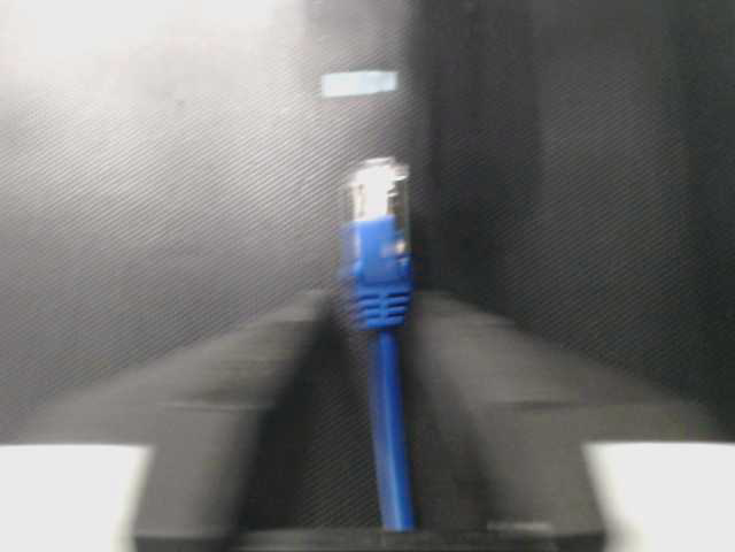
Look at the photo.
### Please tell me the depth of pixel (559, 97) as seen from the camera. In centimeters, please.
Around 17.6 cm

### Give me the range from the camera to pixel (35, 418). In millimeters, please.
Around 169 mm

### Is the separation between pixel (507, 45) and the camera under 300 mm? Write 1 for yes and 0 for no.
1

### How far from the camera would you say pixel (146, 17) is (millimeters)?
Around 186 mm

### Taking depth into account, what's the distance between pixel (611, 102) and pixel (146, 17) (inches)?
Around 4.5 in

